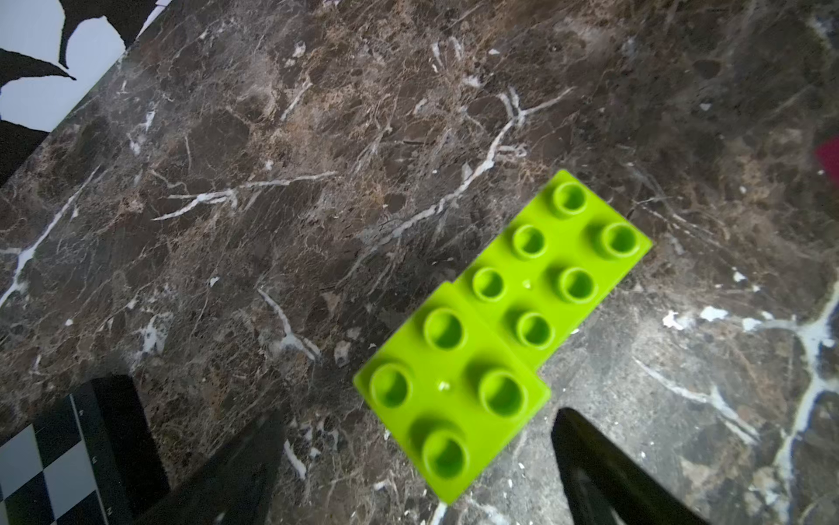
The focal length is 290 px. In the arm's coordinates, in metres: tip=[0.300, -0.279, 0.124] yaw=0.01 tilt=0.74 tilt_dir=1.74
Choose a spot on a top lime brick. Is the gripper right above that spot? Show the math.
Top lime brick: pixel (453, 390)
Where the gripper would land: (412, 421)
Offset right in the picture ≈ 0.014 m
Offset up in the picture ≈ 0.015 m
Picture right, in the arm's axes = (cos(yaw), sin(yaw)) = (cos(0.01), sin(0.01)) = (1.000, 0.010)
Picture up, in the arm's axes = (-sin(yaw), cos(yaw)) = (-0.010, 1.000)
Move = offset right × picture right + offset up × picture up = 0.014 × (1.000, 0.010) + 0.015 × (-0.010, 1.000) = (0.014, 0.015) m
Goal = tip + move = (0.300, -0.279) + (0.014, 0.015) = (0.314, -0.264) m
Distance to move = √(0.014² + 0.015²) = 0.021 m
Lined up (within 0.02 m)? 0.021 ≥ 0.02, so no
